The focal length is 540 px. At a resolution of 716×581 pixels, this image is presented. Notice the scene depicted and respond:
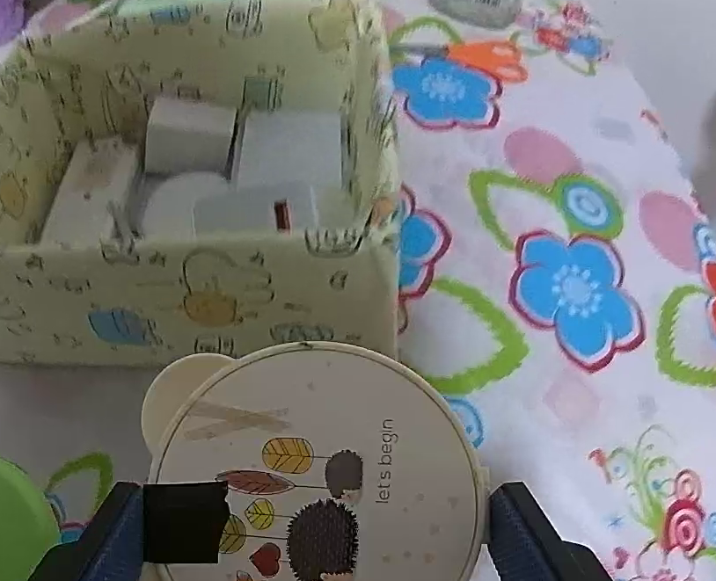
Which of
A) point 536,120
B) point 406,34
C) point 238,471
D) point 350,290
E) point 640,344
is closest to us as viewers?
point 238,471

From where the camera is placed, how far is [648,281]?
0.948 feet

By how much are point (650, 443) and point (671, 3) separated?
0.566 m

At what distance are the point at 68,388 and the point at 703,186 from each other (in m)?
0.955

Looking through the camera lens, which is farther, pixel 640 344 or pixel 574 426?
pixel 640 344

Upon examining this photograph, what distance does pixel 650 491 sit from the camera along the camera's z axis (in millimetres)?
224

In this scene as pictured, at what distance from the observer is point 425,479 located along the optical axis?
11.1cm

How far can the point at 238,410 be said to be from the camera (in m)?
0.115

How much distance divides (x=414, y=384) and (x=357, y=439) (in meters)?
0.018

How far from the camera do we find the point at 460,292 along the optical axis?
0.906ft

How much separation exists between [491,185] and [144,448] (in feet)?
0.793

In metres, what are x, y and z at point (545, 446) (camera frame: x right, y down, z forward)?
(0.089, 0.071, 0.235)

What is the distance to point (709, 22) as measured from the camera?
1.729 feet

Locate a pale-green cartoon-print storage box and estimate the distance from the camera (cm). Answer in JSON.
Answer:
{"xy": [149, 313], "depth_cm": 18.9}

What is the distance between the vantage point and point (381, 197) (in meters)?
0.175

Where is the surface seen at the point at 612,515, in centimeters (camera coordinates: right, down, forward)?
(12.2, 10.1, 21.8)

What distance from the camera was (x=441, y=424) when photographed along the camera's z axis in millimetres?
116

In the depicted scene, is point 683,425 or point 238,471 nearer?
point 238,471
